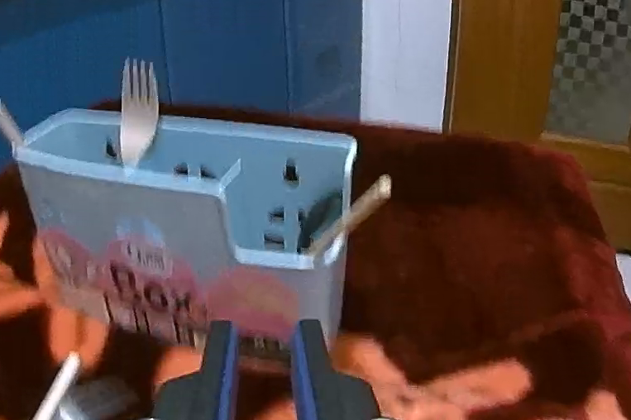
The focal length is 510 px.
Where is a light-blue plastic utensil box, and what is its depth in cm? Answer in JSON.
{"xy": [164, 246], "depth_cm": 25.2}
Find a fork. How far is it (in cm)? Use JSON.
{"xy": [136, 78], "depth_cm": 28.2}
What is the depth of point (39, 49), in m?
0.760
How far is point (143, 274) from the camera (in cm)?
26.8
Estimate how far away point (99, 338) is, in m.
0.294
